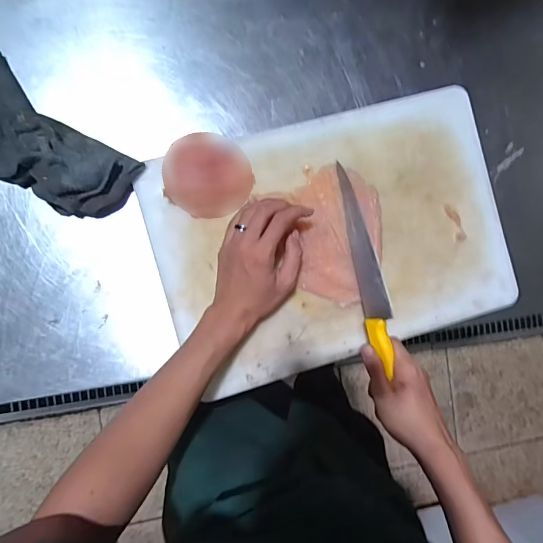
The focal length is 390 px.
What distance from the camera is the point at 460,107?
518mm

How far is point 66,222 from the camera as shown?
46.1 centimetres

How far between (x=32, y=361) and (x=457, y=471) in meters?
0.47

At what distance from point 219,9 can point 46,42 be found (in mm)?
208

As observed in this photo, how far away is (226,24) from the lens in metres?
0.49

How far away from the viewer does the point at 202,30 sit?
488mm

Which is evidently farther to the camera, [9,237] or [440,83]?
[440,83]

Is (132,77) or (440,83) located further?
(440,83)

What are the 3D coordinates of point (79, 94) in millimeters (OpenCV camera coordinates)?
(-229, -212, 470)

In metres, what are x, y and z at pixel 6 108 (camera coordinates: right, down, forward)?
(-0.298, -0.183, 0.441)

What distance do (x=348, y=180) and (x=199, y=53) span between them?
0.795ft

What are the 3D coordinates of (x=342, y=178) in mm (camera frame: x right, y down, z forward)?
(87, -113, 485)

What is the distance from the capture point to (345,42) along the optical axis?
0.51 m

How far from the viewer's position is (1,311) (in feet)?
1.47

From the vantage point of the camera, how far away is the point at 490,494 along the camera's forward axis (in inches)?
57.88

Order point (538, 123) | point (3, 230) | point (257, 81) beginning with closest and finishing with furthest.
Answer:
1. point (3, 230)
2. point (257, 81)
3. point (538, 123)

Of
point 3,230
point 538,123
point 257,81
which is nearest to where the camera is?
point 3,230

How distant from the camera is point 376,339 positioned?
1.526ft

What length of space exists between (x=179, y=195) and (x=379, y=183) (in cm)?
25.1

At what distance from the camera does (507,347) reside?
1.48 metres

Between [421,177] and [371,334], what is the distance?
216mm

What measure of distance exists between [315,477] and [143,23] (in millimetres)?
538

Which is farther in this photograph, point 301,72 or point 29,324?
point 301,72
